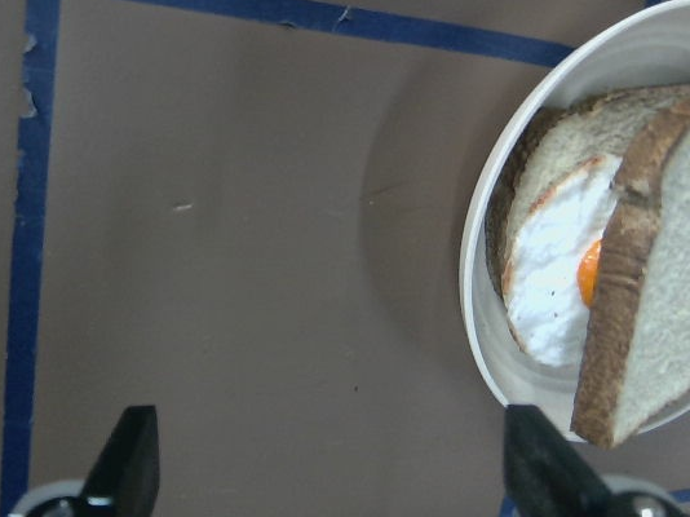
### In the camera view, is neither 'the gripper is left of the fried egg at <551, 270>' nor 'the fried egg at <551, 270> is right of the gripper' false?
Yes

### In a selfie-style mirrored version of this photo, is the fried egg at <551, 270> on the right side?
No

